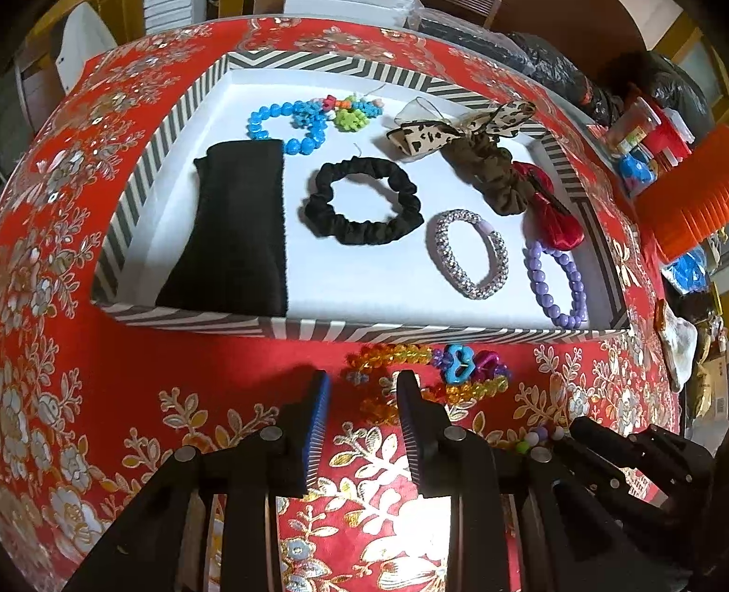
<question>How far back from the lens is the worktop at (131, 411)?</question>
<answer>9.7 centimetres.</answer>
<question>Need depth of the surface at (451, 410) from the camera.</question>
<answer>13.6 centimetres.</answer>
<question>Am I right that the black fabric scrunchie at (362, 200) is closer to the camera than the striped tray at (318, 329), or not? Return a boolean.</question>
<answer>False</answer>
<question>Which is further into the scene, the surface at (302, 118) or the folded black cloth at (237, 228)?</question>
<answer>The surface at (302, 118).</answer>
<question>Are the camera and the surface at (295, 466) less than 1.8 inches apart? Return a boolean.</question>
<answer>False</answer>
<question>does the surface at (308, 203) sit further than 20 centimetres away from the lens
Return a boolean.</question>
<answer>False</answer>
